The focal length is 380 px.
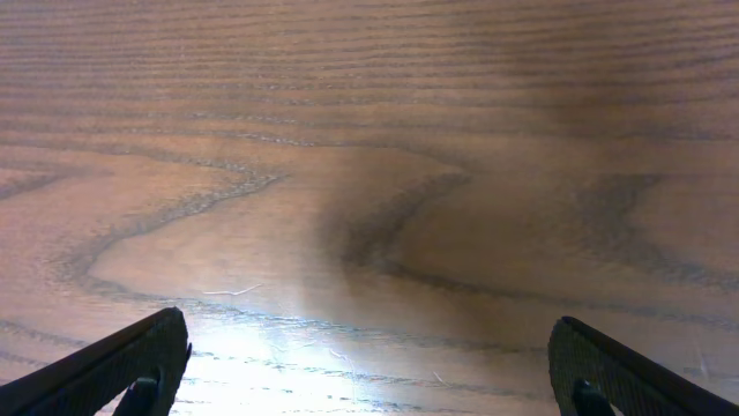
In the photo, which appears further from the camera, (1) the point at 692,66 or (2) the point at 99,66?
(2) the point at 99,66

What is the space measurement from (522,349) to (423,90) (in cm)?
11.8

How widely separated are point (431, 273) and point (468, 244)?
20 mm

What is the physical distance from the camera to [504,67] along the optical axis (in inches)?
6.63

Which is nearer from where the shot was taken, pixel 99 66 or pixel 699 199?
pixel 699 199

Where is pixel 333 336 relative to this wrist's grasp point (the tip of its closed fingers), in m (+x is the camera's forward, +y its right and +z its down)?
(0.064, -0.014, 0.020)

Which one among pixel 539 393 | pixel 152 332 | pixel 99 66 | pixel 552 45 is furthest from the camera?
pixel 99 66

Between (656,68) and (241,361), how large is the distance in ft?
0.72

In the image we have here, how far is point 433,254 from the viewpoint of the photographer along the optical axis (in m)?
0.16

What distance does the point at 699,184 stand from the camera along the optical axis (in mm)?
153

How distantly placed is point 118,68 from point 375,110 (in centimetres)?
13.5

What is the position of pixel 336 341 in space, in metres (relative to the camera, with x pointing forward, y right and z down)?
(0.158, -0.012, 0.057)

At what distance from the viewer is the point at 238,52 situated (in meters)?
0.18

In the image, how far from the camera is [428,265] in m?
0.16

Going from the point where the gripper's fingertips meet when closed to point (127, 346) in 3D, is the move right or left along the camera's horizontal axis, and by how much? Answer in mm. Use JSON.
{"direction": "left", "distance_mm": 48}

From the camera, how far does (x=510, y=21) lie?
171 millimetres

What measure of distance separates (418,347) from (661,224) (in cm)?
11.1

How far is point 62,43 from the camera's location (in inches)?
7.68

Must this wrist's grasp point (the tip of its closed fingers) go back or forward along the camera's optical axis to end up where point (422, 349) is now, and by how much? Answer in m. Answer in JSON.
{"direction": "forward", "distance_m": 0.060}

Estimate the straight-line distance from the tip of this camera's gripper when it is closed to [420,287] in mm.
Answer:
67

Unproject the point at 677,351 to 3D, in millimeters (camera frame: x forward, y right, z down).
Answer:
(144, 121, 57)

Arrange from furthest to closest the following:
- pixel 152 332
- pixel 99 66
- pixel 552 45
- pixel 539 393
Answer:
1. pixel 99 66
2. pixel 552 45
3. pixel 539 393
4. pixel 152 332

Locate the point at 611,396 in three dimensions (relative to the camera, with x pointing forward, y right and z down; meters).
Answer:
(0.069, 0.046, 0.036)

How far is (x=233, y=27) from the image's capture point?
0.610 feet

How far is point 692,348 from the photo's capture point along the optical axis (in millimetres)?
144

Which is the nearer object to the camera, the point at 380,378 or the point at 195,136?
the point at 380,378

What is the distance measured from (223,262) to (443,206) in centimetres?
10.1
